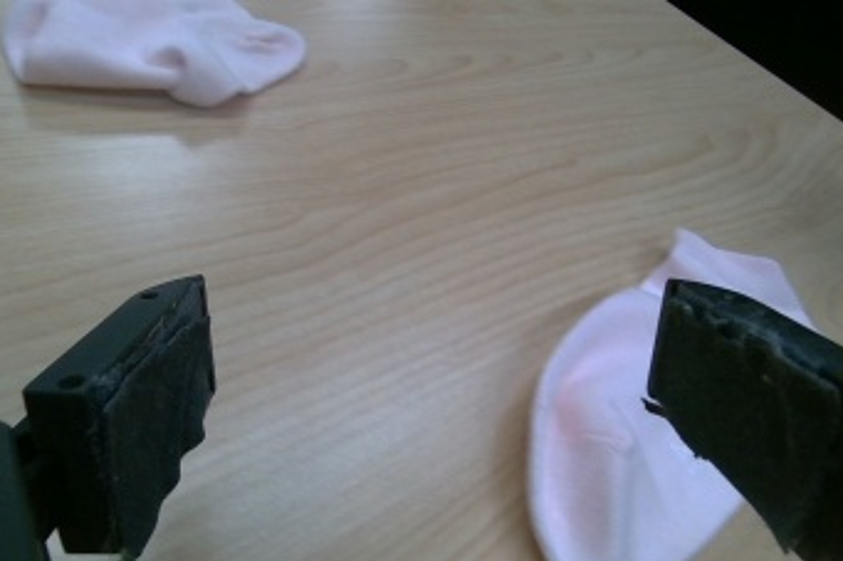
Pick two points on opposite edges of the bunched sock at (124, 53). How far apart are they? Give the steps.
Physical span ≈ 12.1 cm
Edge pixels: (6, 53), (305, 53)
Span in the image = 305 - 6 = 299 px
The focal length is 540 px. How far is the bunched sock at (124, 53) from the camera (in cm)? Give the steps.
Distance = focal length * physical span / span in the image = 540 * 12.1 / 299 = 21.9 cm
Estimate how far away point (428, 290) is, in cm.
18.9
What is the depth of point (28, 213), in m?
0.162
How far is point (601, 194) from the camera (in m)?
0.263
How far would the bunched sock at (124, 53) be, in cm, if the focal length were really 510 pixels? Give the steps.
Distance = focal length * physical span / span in the image = 510 * 12.1 / 299 = 20.6 cm
